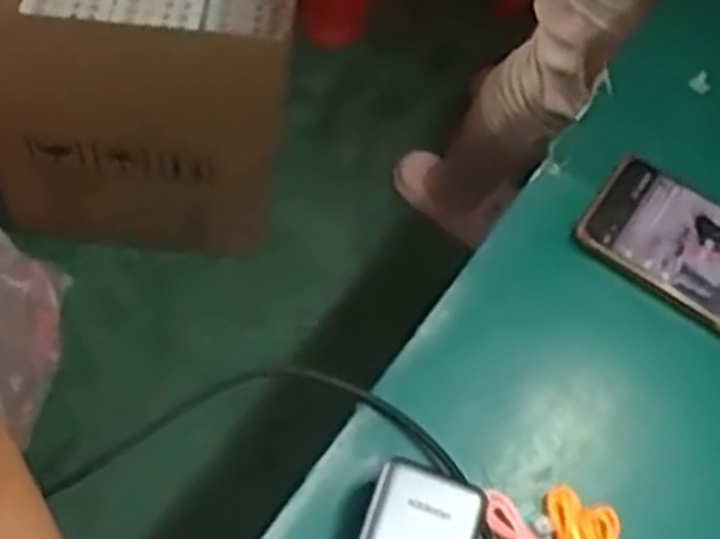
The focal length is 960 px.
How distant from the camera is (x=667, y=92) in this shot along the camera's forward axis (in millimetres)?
670

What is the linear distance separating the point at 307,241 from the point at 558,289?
0.879 meters

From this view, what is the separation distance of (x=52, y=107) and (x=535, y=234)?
738 mm

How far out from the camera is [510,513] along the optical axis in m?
0.527

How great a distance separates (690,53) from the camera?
2.223ft

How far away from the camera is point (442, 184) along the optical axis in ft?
4.747

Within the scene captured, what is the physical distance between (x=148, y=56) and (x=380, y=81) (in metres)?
0.717

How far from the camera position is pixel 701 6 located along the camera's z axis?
68.8 centimetres

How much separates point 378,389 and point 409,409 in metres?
0.021

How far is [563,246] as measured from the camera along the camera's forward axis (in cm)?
59.7

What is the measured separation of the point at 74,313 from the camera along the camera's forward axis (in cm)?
140.8

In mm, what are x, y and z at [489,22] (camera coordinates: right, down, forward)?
(214, -414, 1609)

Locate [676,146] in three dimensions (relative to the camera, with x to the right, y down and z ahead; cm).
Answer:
(21.1, -8.4, 66.9)

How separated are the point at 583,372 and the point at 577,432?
3.5 centimetres

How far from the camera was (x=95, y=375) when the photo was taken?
1.399 meters

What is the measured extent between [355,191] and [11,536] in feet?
4.216

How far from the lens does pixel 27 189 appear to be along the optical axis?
131.7cm

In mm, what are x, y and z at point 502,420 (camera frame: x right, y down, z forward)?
(79, 85, 563)
